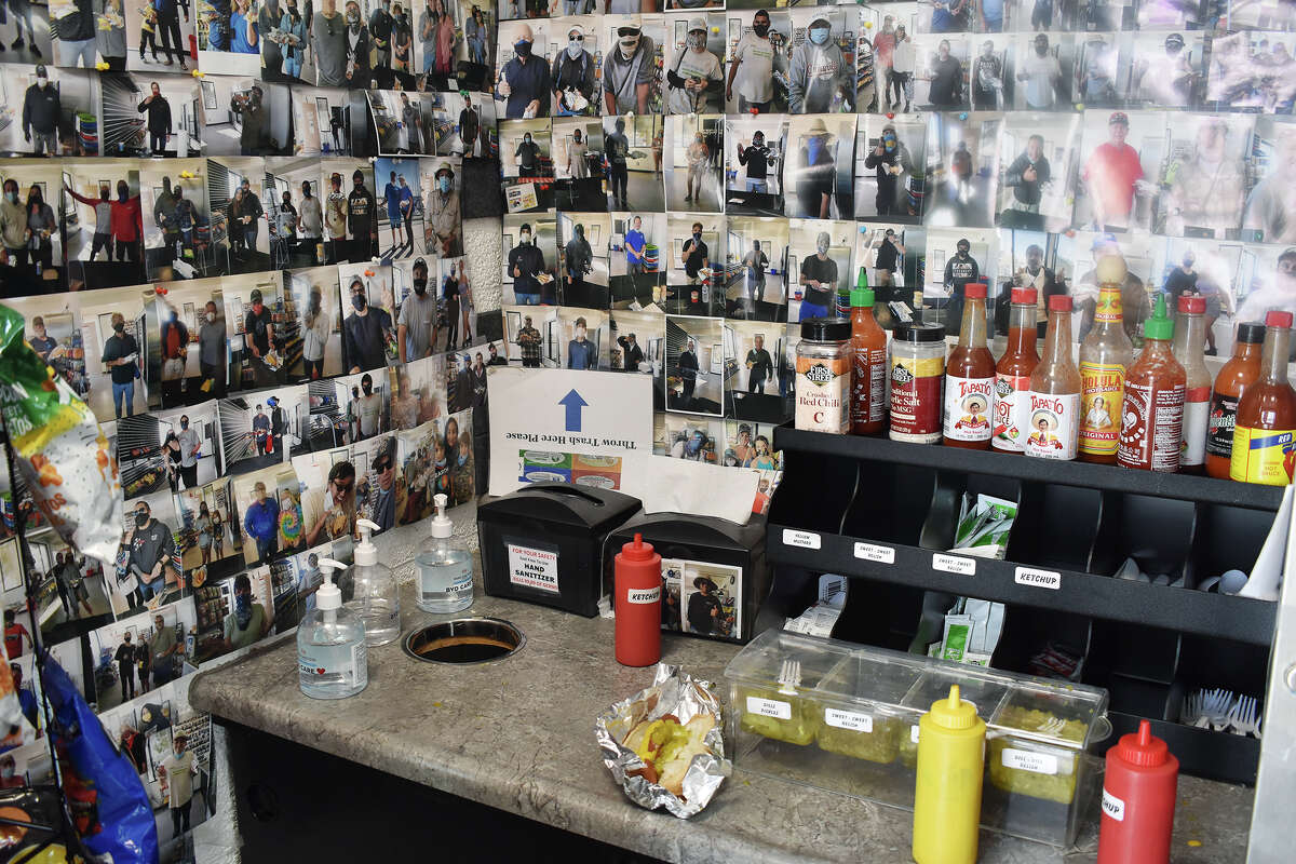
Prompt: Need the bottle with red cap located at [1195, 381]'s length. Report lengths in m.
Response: approximately 0.19 m

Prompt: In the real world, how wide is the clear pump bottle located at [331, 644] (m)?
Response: approximately 0.08 m

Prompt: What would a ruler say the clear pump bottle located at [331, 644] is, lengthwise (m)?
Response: approximately 0.16 m

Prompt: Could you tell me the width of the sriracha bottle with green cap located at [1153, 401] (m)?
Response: approximately 0.06 m

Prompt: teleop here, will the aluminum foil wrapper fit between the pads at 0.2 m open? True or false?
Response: true

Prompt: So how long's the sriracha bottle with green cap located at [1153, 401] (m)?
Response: approximately 0.19 m

